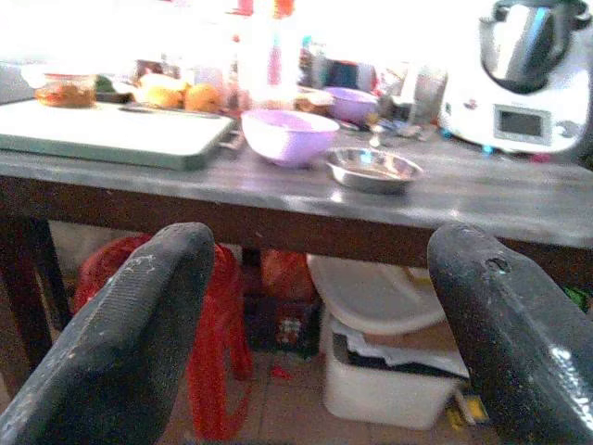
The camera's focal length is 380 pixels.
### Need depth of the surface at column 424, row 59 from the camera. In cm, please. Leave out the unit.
99.8

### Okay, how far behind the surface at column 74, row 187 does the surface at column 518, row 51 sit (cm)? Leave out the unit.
31.9

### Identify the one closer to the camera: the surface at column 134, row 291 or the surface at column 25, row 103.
surface at column 134, row 291

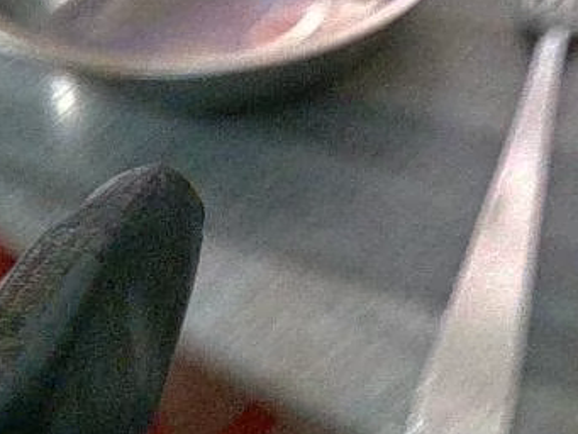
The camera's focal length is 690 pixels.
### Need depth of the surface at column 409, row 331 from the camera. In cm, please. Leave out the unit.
13.3

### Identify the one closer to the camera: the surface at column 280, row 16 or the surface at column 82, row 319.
surface at column 82, row 319

